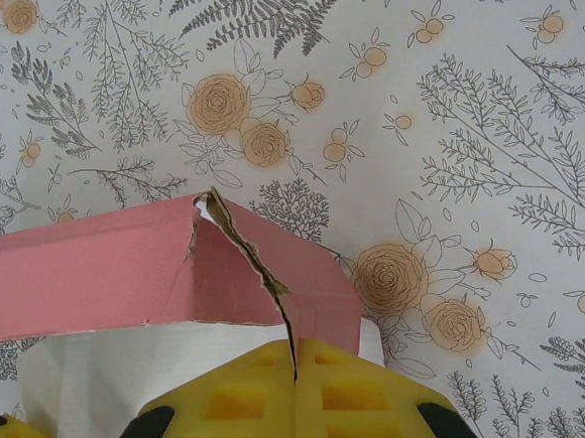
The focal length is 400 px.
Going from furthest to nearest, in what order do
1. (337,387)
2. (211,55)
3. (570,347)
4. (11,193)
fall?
(11,193)
(211,55)
(570,347)
(337,387)

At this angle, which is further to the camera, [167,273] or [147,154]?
[147,154]

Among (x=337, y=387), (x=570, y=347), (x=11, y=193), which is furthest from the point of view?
(x=11, y=193)

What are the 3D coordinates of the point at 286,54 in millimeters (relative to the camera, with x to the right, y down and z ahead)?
(-3, -101, 239)

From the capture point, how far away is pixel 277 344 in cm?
8.8

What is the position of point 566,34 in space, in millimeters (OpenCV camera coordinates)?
(148, -100, 209)

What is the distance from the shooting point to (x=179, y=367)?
0.215 m

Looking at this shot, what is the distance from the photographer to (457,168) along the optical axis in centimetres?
21.5

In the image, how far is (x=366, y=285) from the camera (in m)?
0.220

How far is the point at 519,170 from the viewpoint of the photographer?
20.9cm

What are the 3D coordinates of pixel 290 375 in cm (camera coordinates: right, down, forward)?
(0.0, 2.9, 7.4)

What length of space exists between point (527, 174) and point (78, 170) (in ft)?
0.901

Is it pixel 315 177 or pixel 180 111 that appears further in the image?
pixel 180 111

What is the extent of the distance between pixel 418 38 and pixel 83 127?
22.3 cm

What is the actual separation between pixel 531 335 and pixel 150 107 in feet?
0.849

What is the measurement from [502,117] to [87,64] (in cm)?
26.8

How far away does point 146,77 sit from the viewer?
257 mm

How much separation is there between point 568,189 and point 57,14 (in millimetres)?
347

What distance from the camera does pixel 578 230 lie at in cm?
20.2

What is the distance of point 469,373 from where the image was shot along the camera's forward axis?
20.7cm

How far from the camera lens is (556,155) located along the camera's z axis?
8.11 inches

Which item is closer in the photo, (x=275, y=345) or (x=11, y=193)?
(x=275, y=345)

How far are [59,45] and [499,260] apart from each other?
1.044 ft
